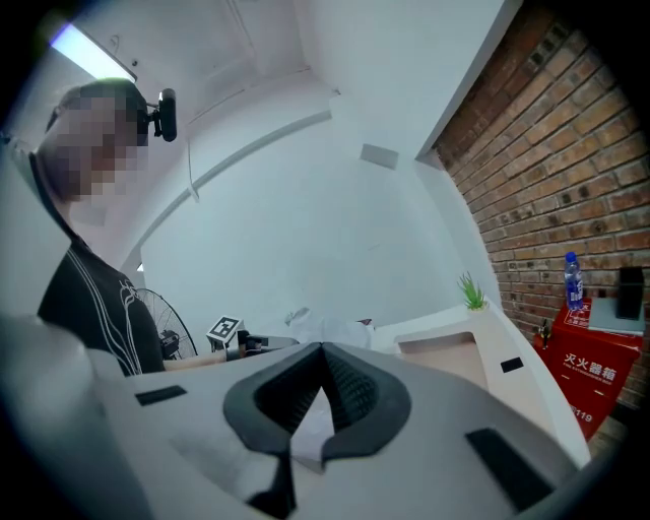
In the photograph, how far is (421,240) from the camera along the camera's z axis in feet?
2.640

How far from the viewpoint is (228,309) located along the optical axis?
34.39 inches

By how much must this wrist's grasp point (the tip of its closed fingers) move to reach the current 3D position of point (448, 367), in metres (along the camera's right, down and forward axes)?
(0.249, 0.159, 0.113)

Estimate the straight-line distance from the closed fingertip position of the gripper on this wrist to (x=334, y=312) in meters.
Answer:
0.753

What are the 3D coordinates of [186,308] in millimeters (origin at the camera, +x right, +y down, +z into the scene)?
(-1062, 362, 901)

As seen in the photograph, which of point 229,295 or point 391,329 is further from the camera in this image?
point 229,295

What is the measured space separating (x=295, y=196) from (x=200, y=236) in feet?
2.467

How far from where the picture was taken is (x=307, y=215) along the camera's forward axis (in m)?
0.869

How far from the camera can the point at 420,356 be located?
0.289 m

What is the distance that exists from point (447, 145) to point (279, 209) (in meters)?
1.005

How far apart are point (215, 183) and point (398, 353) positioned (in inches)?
57.15

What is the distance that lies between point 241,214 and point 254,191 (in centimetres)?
17.7

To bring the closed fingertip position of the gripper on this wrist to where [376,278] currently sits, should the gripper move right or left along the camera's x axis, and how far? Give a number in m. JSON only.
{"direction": "right", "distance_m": 0.281}

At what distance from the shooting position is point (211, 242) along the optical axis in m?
0.912

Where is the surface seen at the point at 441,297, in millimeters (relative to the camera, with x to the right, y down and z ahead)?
(681, 216, 774)

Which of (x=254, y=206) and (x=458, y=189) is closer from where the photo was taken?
(x=458, y=189)

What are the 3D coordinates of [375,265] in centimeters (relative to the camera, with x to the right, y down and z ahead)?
(26.9, 2.7, 82.0)

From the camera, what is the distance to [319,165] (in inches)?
34.94

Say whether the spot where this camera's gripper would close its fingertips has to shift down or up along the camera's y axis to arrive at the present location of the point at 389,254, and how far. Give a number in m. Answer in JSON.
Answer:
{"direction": "up", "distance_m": 0.088}

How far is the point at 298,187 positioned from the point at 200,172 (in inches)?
33.91

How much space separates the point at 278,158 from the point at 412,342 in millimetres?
1197

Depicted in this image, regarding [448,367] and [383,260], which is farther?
[383,260]

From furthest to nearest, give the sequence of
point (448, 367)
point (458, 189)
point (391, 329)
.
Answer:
point (458, 189)
point (391, 329)
point (448, 367)

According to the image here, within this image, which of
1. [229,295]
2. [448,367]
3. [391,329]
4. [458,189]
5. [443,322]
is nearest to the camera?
[448,367]

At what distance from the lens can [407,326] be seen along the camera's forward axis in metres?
0.453

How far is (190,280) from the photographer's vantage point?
911 millimetres

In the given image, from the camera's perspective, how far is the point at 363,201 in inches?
33.45
